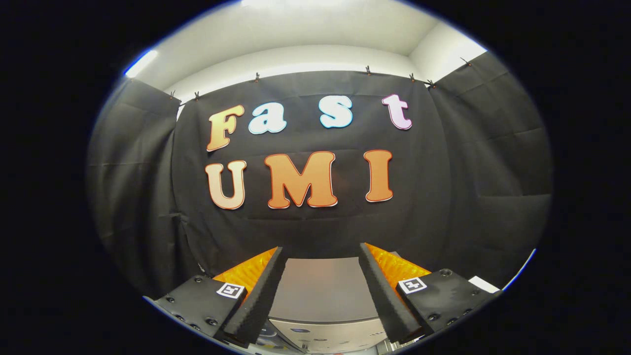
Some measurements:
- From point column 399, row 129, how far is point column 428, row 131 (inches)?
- 9.8 inches
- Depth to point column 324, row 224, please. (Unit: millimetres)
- 886 millimetres
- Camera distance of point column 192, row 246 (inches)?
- 32.9 inches
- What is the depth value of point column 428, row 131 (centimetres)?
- 87.9 centimetres
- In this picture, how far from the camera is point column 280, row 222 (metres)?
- 0.890 metres
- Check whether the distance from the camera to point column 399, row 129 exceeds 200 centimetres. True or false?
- false
